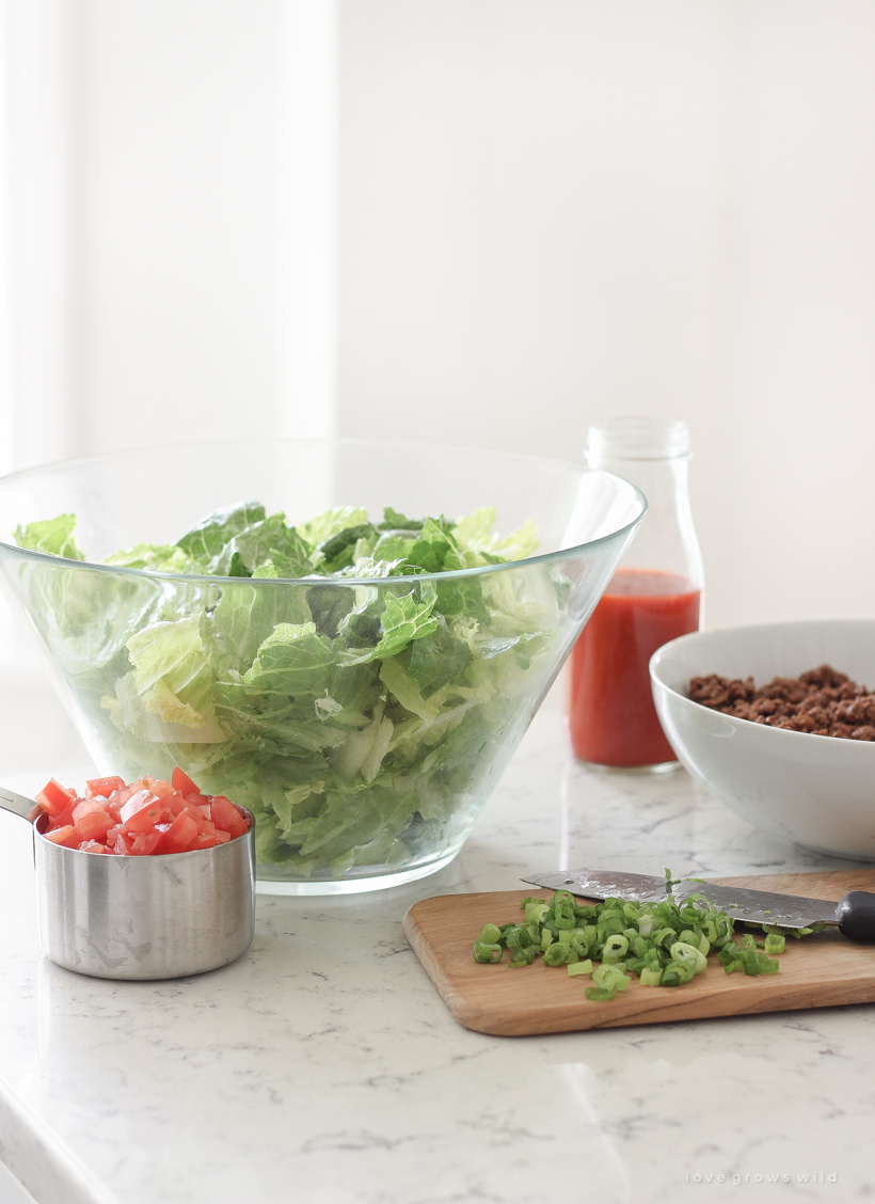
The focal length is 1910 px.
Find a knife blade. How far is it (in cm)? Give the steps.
Position in the image: (690, 886)
Opposite edges: (523, 880), (840, 915)
Apparent size = √((840 − 523)² + (915 − 880)²) = 319 px
Physical size ≈ 12.3 cm
Depth = focal length × physical size ÷ apparent size = 1910 × 12.3 ÷ 319 = 73.6 cm
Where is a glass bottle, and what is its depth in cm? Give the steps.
Position in the image: (636, 601)
Opposite edges: (614, 767), (659, 417)
Apparent size = √((659 − 614)² + (767 − 417)²) = 353 px
Physical size ≈ 17.0 cm
Depth = focal length × physical size ÷ apparent size = 1910 × 17.0 ÷ 353 = 92.0 cm
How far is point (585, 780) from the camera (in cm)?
93.0
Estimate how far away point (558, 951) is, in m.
0.695
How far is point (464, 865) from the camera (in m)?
0.817
